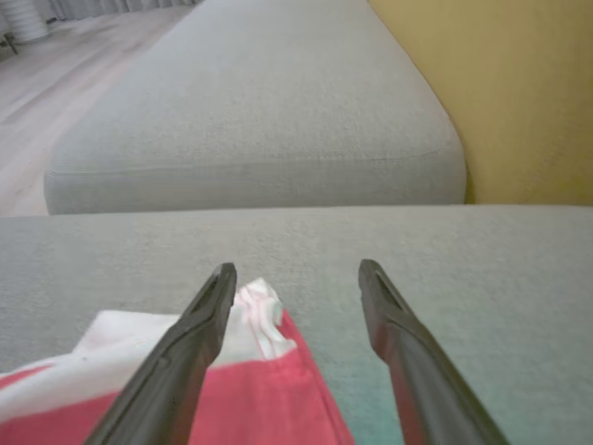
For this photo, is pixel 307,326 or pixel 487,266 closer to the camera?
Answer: pixel 307,326
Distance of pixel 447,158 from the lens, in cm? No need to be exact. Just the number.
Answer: 37
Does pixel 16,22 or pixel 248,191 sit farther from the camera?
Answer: pixel 16,22
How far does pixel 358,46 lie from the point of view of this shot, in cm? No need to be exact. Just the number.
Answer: 55
